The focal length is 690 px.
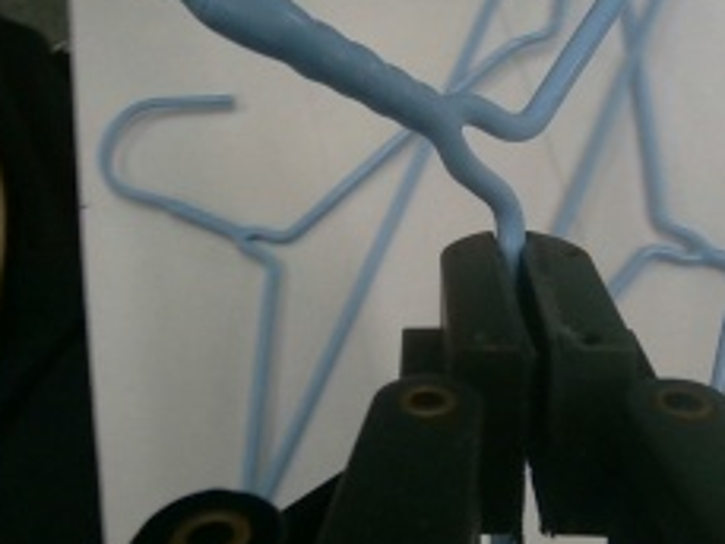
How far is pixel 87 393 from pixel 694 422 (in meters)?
0.36

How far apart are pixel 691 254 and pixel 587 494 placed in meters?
0.20

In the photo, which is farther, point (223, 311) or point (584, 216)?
point (223, 311)

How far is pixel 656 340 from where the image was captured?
9.49 inches

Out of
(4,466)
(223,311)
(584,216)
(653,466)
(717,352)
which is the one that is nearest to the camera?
(653,466)

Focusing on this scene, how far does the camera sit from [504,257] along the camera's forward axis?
105mm

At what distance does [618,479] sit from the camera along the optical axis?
71 mm

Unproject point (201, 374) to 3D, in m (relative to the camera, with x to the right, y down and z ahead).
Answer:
(-0.061, 0.040, 0.277)

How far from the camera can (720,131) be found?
260 mm

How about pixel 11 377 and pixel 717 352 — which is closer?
pixel 717 352

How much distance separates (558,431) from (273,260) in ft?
0.72

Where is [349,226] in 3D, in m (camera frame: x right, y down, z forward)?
(-0.004, -0.019, 0.284)

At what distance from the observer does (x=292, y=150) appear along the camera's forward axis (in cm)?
30.1

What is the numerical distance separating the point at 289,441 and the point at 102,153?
157mm

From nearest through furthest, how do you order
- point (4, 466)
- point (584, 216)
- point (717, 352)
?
point (717, 352) < point (584, 216) < point (4, 466)

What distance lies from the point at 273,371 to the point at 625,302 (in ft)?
0.45

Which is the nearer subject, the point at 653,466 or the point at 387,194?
the point at 653,466

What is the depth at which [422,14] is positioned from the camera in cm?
30.8

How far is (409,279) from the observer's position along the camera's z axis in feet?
0.89

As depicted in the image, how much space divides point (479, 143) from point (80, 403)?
0.24 m

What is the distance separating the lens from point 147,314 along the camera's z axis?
291 mm

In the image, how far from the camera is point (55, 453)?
36.0cm

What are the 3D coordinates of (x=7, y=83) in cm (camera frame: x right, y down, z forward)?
(-21.8, -11.7, 45.3)
